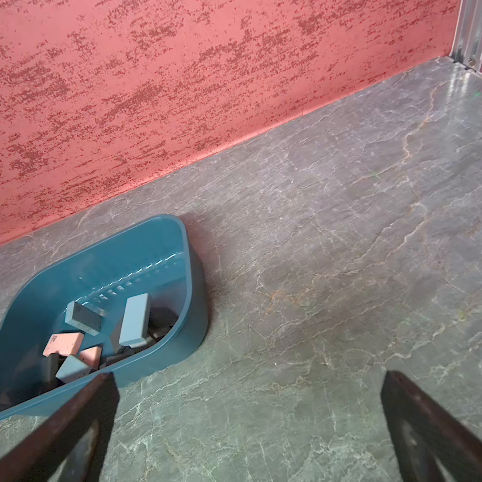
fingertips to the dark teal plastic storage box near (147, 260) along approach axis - 256 mm.
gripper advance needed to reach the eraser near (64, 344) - 182 mm.
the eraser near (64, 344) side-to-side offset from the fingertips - Left: 233 mm.
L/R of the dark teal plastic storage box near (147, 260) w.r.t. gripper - Left.
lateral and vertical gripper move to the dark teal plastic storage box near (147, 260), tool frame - Left: 142 mm / down: 106 mm.
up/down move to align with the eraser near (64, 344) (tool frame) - Down: 175 mm.
